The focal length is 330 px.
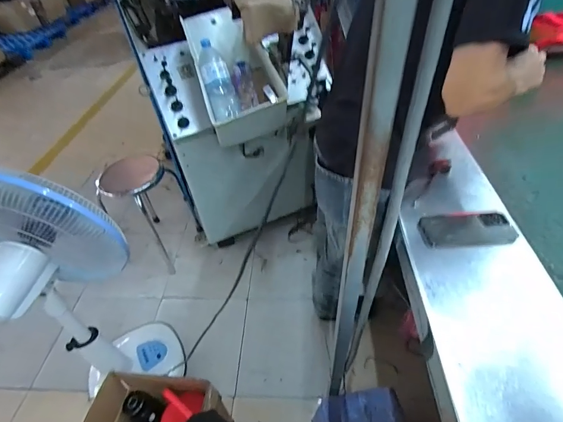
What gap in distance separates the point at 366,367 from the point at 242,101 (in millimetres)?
1071

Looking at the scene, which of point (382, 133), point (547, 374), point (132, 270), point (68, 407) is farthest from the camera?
point (132, 270)

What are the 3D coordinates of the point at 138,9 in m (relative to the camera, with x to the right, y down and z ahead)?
(-0.574, -0.809, 1.331)

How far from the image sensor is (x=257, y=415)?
116.4 centimetres

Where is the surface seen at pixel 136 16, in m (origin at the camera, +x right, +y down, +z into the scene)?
(-0.585, -0.782, 1.334)

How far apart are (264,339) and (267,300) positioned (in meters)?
0.186

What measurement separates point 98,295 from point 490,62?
5.559 ft

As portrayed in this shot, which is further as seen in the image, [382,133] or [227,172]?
[227,172]

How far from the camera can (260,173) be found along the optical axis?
1.551 meters

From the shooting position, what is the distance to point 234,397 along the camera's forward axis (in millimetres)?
1213

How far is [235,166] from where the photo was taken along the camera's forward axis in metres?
1.450

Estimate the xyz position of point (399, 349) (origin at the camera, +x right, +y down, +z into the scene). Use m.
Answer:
(0.442, 0.520, 1.253)

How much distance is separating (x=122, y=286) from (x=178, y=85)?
99.9 centimetres

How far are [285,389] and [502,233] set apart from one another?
92.3cm

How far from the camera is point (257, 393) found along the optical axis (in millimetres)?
1220

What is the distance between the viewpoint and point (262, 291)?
154.4 cm

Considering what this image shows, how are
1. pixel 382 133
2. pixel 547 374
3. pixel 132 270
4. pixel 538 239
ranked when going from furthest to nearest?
pixel 132 270
pixel 538 239
pixel 547 374
pixel 382 133

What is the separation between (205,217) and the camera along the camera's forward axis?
1.563 meters

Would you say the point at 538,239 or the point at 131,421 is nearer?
the point at 538,239

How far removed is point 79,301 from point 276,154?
112.7 centimetres

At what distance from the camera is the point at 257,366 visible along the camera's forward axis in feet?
4.261

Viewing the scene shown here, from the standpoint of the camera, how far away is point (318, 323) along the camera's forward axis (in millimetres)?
1371
